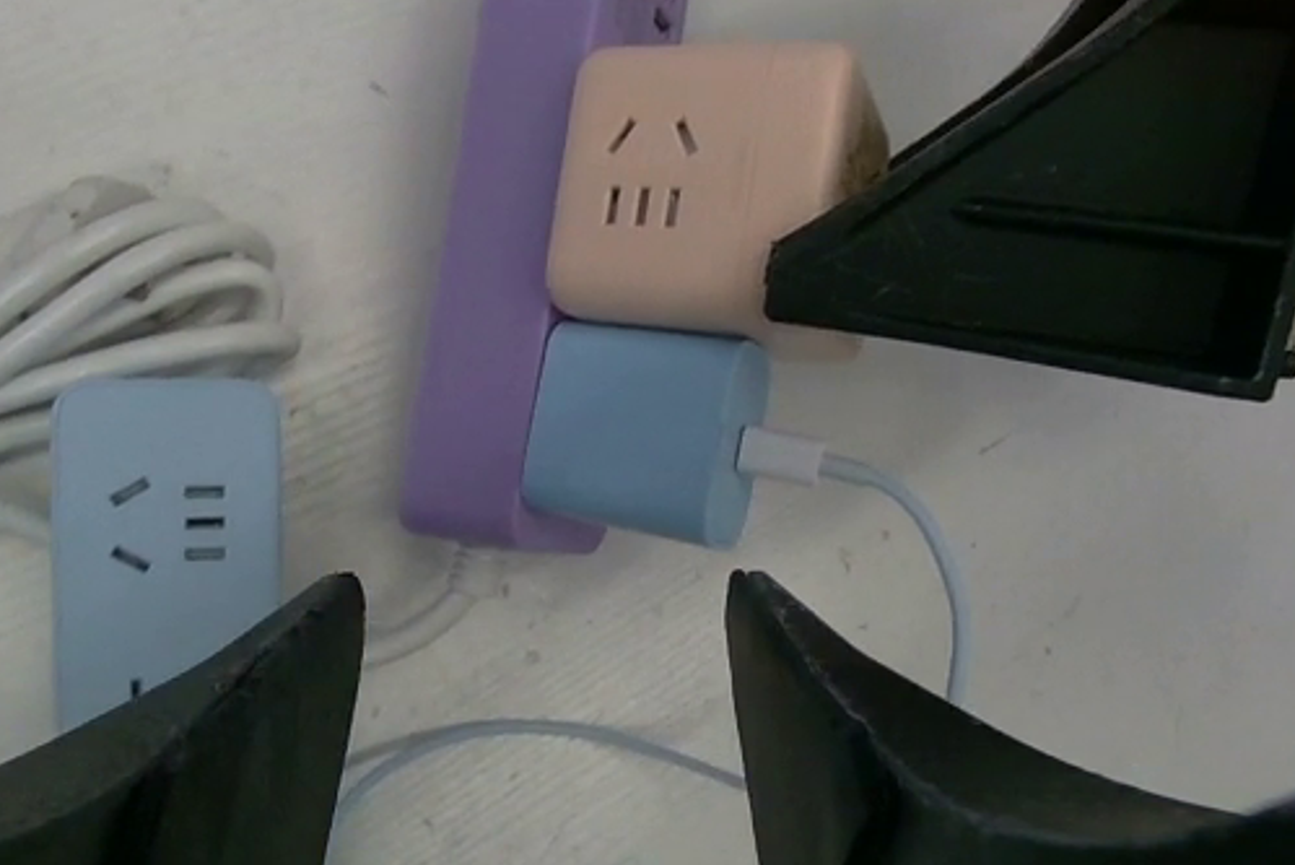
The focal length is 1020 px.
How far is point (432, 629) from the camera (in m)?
0.259
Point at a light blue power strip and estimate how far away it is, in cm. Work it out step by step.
Pixel: (159, 505)
Opposite edges: (54, 555), (280, 549)
Size in the image = sqrt((280 - 54)^2 + (555 - 549)^2) = 226 px
Physical size ≈ 4.4 cm
Depth = focal length * physical size / size in the image = 1020 * 4.4 / 226 = 19.9 cm
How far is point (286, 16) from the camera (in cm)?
26.4
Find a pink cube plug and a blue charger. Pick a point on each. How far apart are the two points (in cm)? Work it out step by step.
Pink cube plug: at (678, 180), depth ≈ 19.8 cm
Blue charger: at (644, 435), depth ≈ 20.3 cm
Gap in the image plane ≈ 5.0 cm
Depth gap = 20.3 - 19.8 = 0.5 cm
Straight-line distance = sqrt(gap in the image plane^2 + depth gap^2) = sqrt(5.0^2 + 0.5^2) = 5.0 cm
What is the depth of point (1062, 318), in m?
0.172
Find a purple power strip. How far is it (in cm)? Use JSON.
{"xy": [496, 206], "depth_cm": 22.3}
